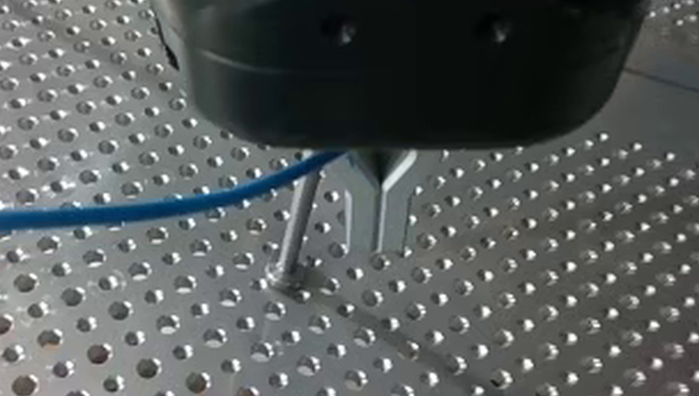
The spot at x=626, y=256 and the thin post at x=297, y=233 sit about 17.6 cm from each other.
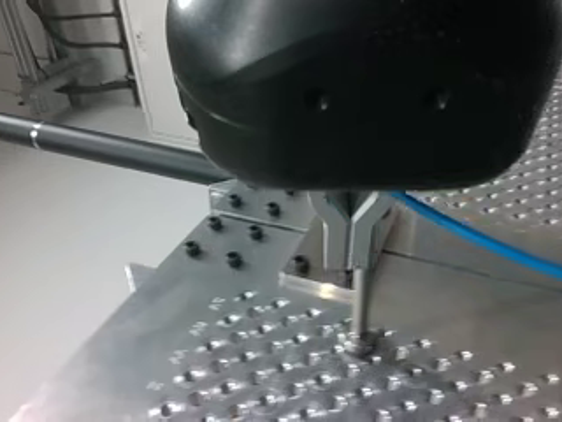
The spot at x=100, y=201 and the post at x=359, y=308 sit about 156.1 cm from each other.
